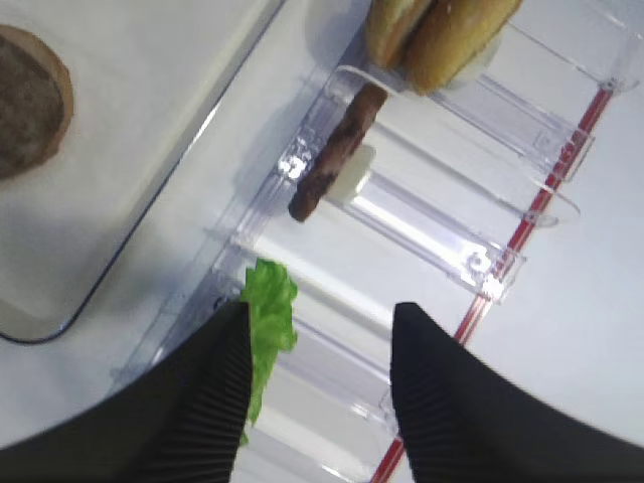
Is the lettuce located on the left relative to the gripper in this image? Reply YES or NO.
YES

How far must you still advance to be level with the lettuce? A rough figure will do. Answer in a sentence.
The forward distance from the fingertips along the approach axis to the lettuce is 0.13 m.

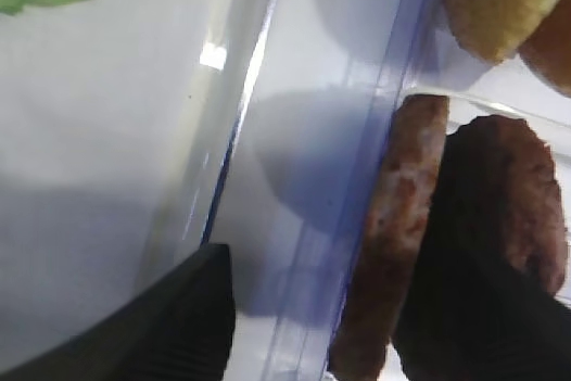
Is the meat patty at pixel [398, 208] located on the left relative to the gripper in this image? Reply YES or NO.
NO

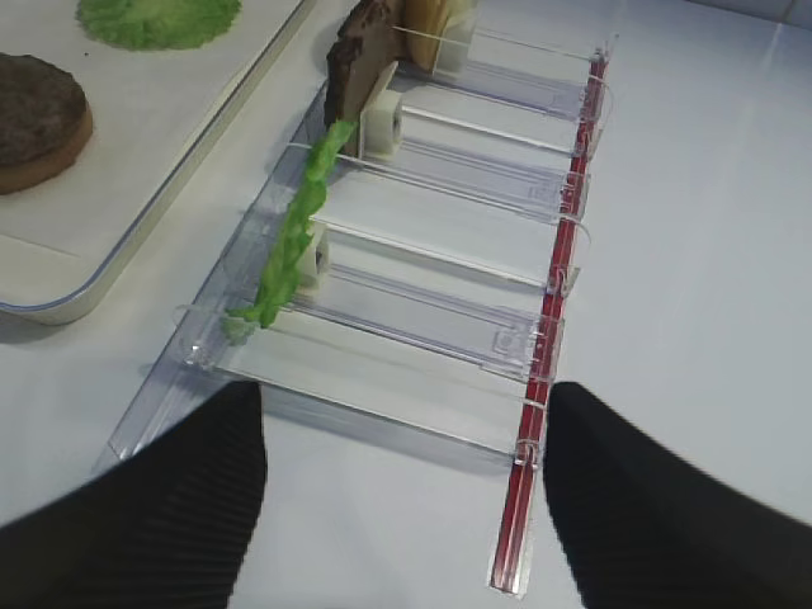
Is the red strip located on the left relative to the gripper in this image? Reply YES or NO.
NO

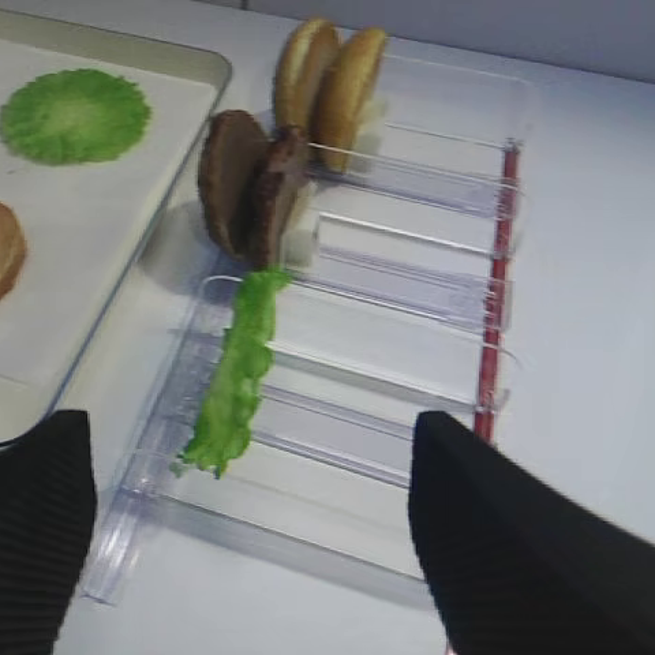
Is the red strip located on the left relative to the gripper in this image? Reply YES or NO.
NO

